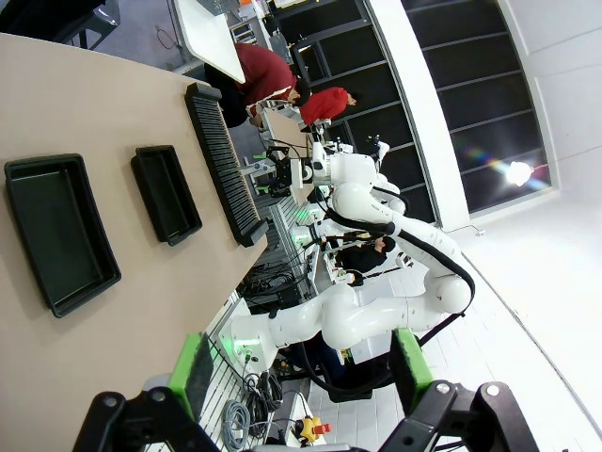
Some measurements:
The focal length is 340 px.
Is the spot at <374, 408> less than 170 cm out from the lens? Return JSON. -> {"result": false}
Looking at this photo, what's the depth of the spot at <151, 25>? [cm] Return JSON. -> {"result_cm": 241}
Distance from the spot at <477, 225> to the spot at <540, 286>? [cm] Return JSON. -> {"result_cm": 188}
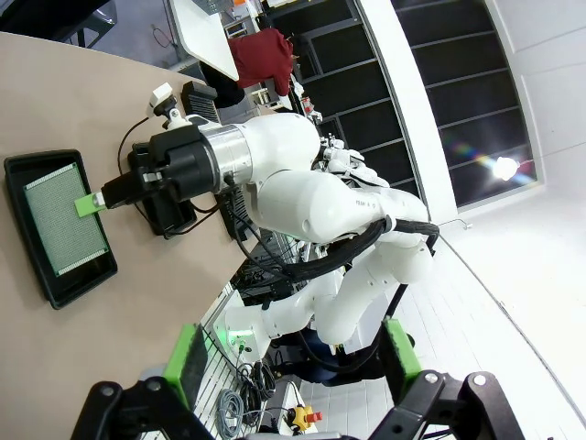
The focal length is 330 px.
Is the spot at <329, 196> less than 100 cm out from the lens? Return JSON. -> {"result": true}
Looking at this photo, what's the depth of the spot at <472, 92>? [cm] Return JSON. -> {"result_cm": 425}
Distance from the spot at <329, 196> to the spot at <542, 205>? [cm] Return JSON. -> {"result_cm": 489}
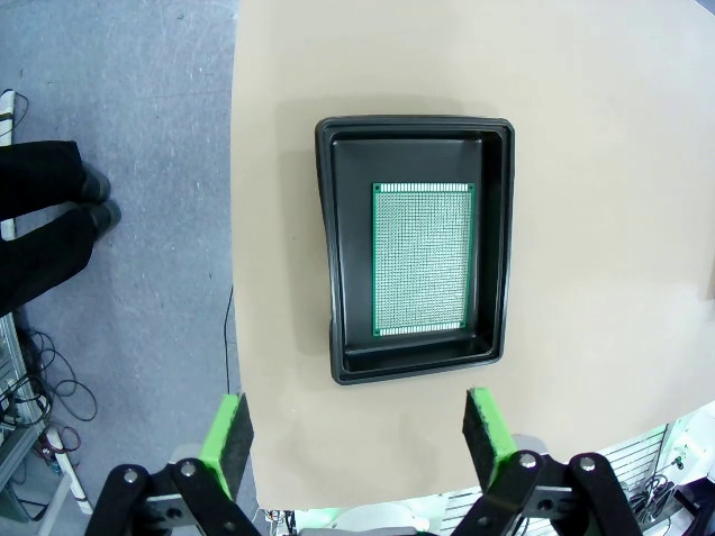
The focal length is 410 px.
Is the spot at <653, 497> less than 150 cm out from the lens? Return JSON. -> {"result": true}
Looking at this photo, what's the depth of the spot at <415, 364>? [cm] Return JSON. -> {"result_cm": 30}
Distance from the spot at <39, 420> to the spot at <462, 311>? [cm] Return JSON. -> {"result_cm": 145}
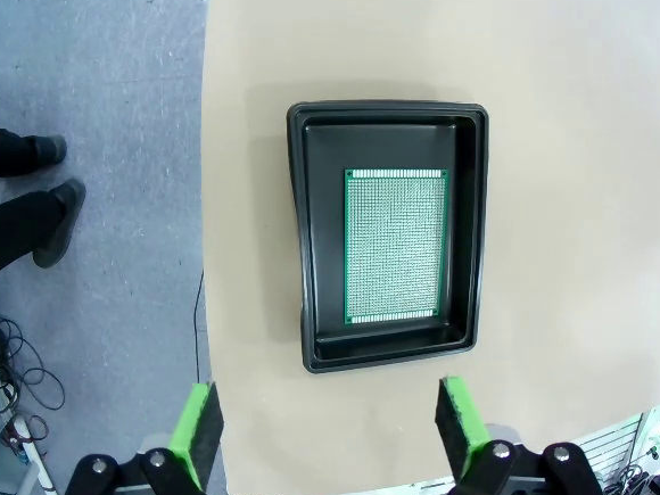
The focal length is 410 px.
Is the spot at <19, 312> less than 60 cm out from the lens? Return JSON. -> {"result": false}
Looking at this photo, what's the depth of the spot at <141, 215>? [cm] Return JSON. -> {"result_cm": 106}
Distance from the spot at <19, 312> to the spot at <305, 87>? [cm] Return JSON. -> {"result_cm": 130}
